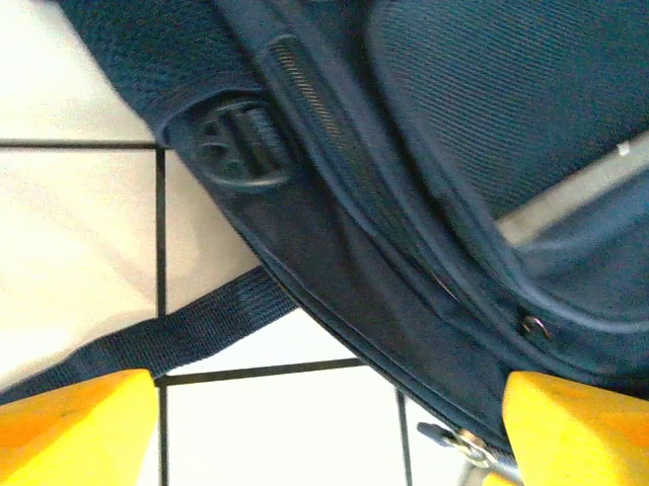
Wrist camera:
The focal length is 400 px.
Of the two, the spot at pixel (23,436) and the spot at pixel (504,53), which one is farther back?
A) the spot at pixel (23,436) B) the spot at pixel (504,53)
B
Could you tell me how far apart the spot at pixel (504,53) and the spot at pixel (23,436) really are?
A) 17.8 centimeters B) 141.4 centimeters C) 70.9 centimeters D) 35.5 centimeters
A
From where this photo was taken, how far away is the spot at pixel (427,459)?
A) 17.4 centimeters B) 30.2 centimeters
A
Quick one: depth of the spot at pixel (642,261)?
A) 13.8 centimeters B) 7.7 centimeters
A
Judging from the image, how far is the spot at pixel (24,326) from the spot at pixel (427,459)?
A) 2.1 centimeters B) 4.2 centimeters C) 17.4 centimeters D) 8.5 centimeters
C
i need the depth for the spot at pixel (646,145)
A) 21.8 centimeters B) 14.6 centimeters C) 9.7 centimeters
B
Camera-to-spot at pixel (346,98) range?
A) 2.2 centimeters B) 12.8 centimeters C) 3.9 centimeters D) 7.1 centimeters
B
